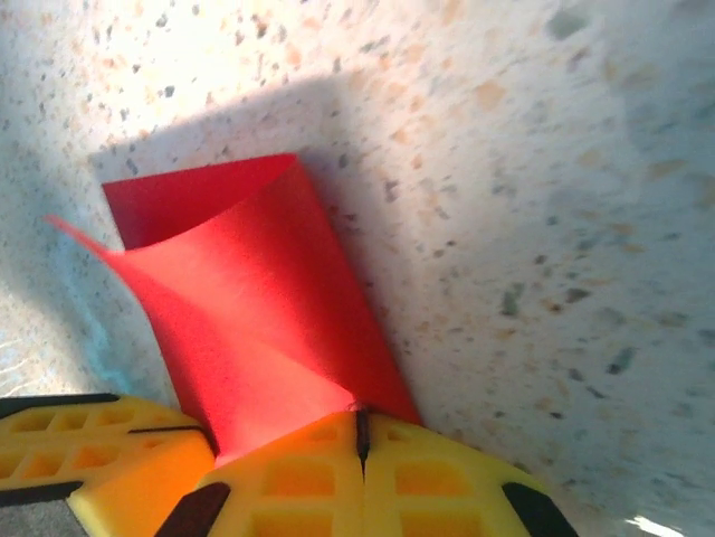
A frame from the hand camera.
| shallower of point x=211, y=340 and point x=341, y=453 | point x=341, y=453 |
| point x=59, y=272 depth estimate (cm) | 17 |
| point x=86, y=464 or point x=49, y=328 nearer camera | point x=86, y=464 |
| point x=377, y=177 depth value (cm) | 7 |
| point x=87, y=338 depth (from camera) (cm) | 18 |
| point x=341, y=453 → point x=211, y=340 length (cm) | 5 |
